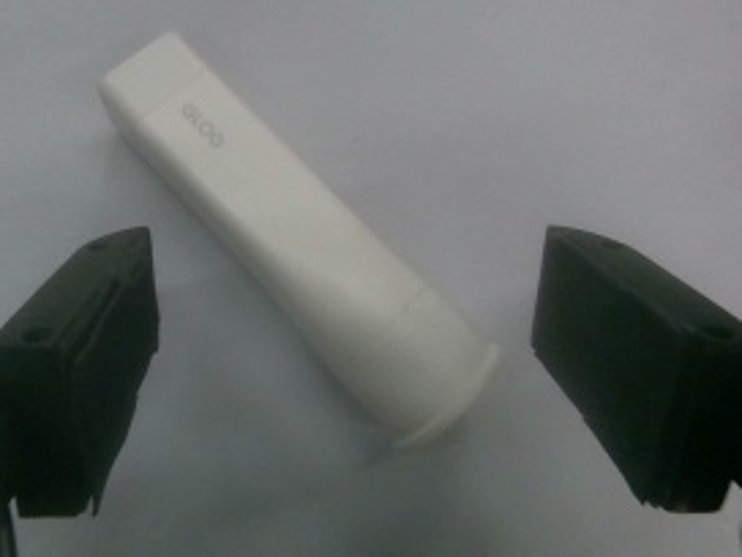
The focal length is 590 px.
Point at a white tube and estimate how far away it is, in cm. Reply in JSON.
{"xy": [293, 222], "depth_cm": 10.3}
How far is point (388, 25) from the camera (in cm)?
14.3
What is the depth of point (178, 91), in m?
0.11
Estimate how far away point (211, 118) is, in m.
0.11
